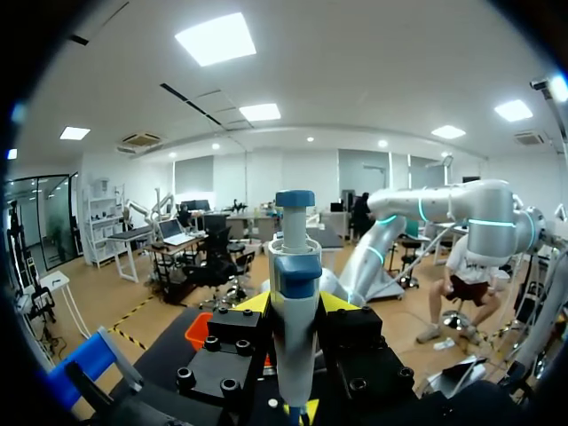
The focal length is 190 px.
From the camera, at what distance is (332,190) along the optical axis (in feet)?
16.777

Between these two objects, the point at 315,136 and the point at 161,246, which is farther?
the point at 315,136

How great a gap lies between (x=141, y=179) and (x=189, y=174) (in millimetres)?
1627

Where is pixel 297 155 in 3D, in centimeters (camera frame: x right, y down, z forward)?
(11.2, -183.3, 496.8)

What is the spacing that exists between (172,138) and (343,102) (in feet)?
11.812

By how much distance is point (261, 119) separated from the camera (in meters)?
2.951

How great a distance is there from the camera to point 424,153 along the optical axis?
4.234 meters

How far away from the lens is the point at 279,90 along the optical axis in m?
2.049

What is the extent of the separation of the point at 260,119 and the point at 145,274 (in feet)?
11.221

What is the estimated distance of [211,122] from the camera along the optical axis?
9.483 ft

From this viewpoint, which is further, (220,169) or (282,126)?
(220,169)

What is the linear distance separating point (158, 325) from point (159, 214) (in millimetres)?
1841

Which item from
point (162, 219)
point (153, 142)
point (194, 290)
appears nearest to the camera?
point (194, 290)

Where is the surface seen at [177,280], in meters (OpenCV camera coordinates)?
(-1.637, 0.815, 2.219)

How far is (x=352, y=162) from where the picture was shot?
5026 mm

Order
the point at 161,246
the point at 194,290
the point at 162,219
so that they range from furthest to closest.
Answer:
the point at 162,219 → the point at 194,290 → the point at 161,246

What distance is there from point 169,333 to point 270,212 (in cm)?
359.5

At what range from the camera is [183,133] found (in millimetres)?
3125

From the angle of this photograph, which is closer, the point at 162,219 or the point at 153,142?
the point at 162,219

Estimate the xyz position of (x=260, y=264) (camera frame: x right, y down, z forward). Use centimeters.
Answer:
(-59.3, 76.0, 328.1)

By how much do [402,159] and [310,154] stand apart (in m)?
2.930

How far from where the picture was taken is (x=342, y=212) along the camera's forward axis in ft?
15.762

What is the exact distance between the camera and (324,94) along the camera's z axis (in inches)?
84.39
